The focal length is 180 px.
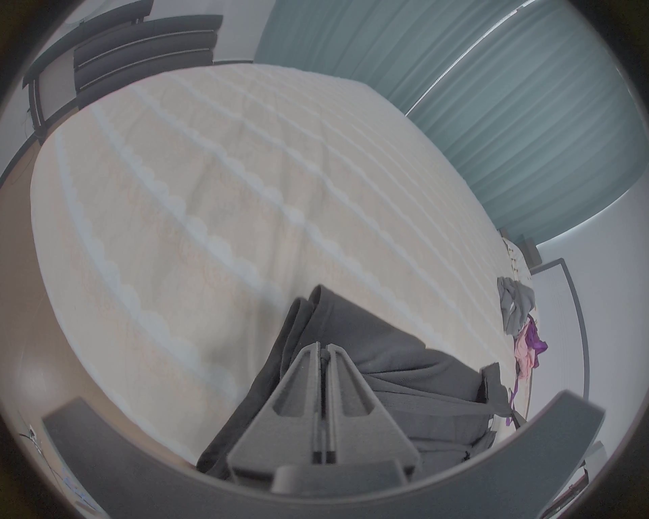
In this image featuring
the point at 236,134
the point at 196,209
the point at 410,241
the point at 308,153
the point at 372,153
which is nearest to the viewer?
the point at 196,209

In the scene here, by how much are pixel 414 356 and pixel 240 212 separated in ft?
0.78

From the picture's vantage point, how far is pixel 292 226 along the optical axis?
170 millimetres

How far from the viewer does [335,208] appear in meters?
0.21

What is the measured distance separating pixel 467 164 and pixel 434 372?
1.60 m

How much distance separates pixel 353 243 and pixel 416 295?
0.382ft

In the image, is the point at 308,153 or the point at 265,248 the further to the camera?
the point at 308,153

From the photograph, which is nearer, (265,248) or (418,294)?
(265,248)

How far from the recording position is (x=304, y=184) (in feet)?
0.65

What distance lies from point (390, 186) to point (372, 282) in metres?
0.20

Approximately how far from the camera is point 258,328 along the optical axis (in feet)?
0.41

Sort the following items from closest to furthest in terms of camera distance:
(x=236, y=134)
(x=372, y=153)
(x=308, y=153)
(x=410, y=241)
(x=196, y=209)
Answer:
(x=196, y=209) < (x=236, y=134) < (x=308, y=153) < (x=410, y=241) < (x=372, y=153)

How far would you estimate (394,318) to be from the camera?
190mm

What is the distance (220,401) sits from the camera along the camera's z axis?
0.09m

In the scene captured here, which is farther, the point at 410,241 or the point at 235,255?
the point at 410,241

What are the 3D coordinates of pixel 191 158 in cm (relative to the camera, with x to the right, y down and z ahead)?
(-14.0, -10.7, 14.1)

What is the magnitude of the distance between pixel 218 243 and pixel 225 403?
0.405 ft

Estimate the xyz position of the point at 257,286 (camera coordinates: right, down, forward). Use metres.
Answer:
(-0.054, 0.021, 0.135)

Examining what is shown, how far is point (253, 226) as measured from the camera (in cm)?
15.1

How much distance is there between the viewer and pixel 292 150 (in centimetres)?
21.3

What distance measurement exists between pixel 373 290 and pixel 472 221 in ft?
2.23

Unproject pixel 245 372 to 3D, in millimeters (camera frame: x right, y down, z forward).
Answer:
(-57, 82, 108)

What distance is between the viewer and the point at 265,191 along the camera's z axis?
0.558ft
